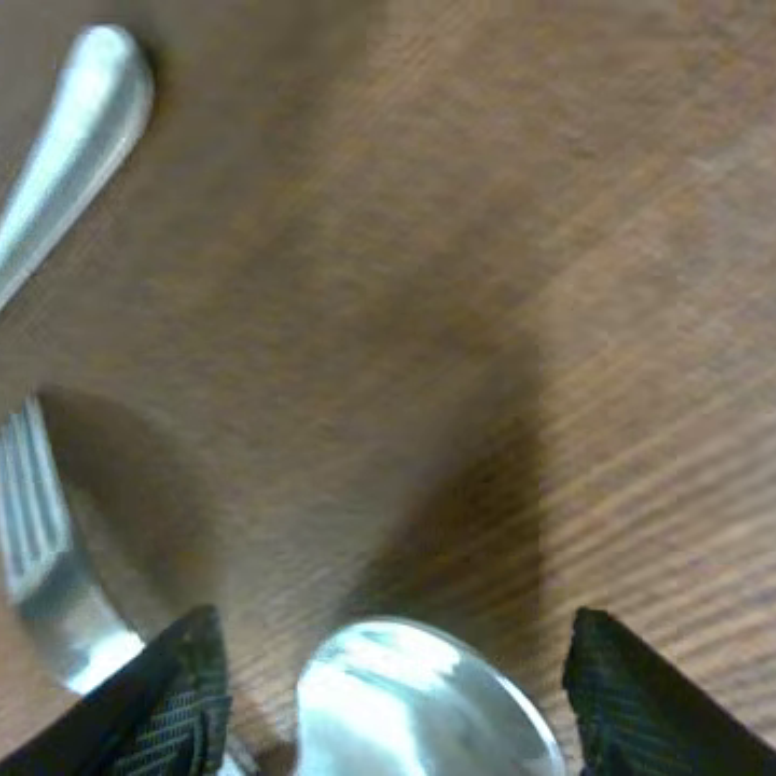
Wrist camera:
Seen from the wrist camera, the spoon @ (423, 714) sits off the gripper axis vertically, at 3.2 cm down.
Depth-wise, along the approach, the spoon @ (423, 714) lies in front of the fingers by 1.5 cm.
